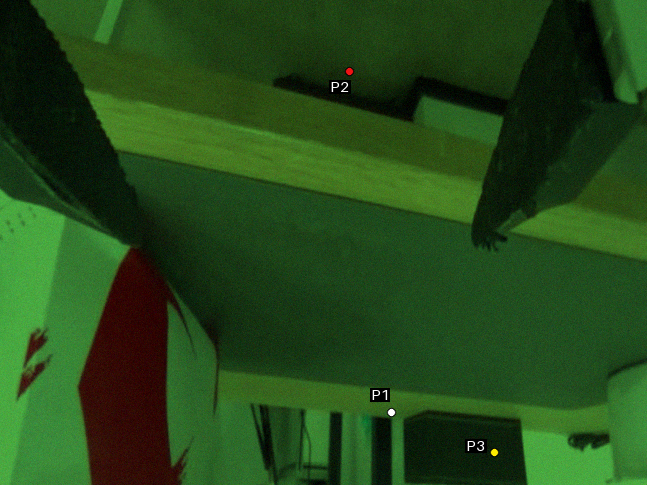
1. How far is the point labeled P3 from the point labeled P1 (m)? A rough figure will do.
approx. 0.20 metres
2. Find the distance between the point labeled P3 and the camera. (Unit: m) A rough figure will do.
approx. 0.74 metres
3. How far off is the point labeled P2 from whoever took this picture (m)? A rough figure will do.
approx. 1.24 metres
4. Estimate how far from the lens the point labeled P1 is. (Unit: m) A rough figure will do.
approx. 0.79 metres
